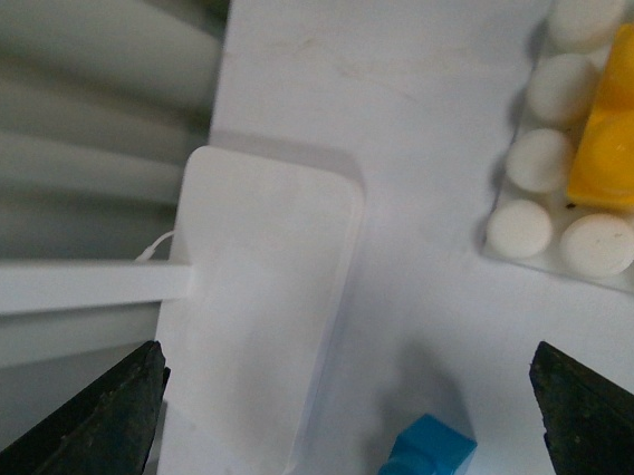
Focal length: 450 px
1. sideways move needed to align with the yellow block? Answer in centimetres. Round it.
10 cm right
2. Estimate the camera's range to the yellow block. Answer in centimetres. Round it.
Approx. 15 cm
